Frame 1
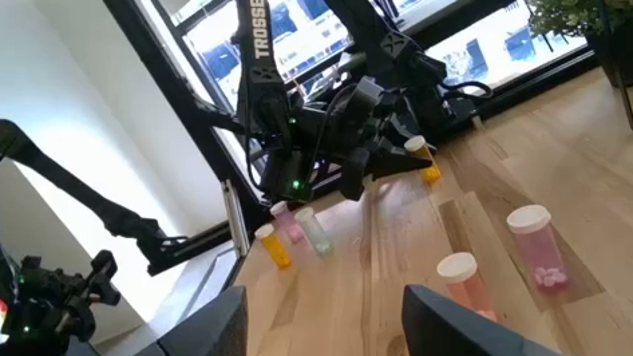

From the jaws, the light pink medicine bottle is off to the right as seen in the photo.
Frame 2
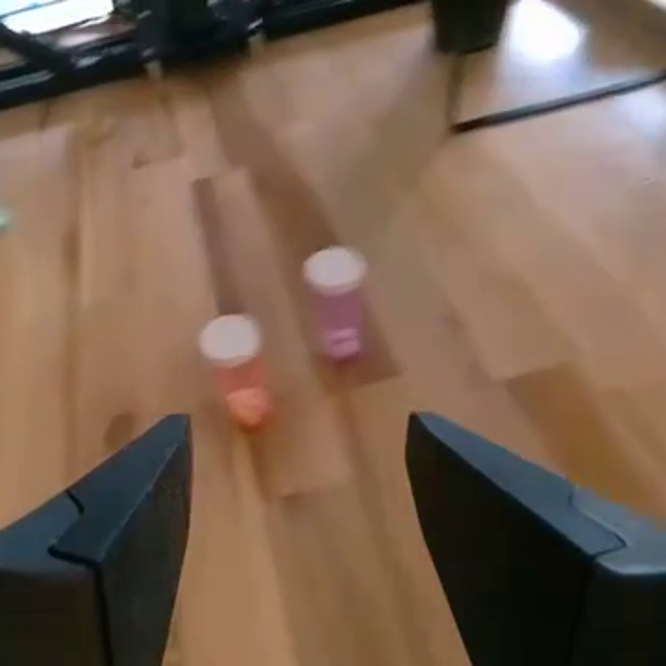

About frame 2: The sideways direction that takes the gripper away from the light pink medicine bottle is right.
